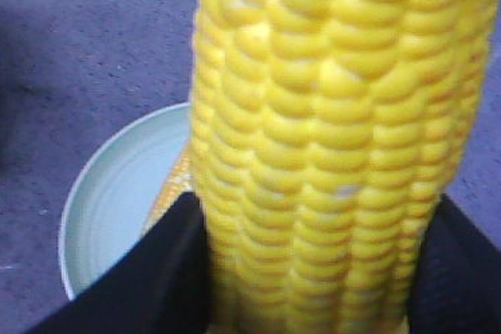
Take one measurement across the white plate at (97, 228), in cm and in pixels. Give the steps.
Real size ≈ 13.0 cm
Edges: (67, 292), (153, 113)
Size in the image = √((153 − 67)² + (292 − 113)²) = 199 px
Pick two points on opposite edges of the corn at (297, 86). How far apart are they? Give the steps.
Real size ≈ 4.2 cm
Edges: (195, 71), (473, 112)
Size in the image = √((473 − 195)² + (112 − 71)²) = 281 px
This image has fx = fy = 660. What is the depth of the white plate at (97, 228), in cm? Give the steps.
Distance from the camera = focal length × real size ÷ size in the image = 660 × 13.0 ÷ 199 = 43.1 cm
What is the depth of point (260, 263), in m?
0.090
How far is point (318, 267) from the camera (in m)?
0.095
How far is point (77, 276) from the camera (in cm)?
39.4
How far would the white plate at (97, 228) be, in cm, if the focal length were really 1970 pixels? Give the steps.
Distance from the camera = focal length × real size ÷ size in the image = 1970 × 13.0 ÷ 199 = 128.7 cm
